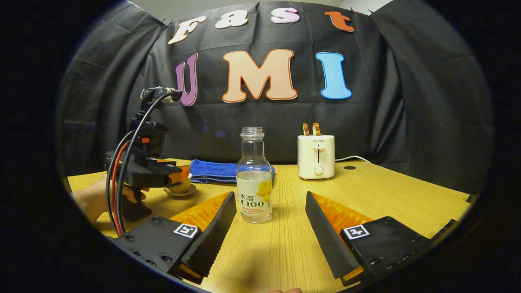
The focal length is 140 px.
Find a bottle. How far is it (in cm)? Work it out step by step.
Location: (253, 167)
Edges: (236, 175), (271, 174)
Apparent span = √((271 - 236)² + (175 - 174)²) = 35 px
Actual span ≈ 5.6 cm
Distance = focal length · actual span / apparent span = 140 · 5.6 / 35 = 22.4 cm
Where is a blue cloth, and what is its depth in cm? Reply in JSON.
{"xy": [210, 172], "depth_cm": 41.5}
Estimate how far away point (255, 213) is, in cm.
21.0
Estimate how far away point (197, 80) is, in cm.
59.9
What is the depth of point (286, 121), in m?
0.640
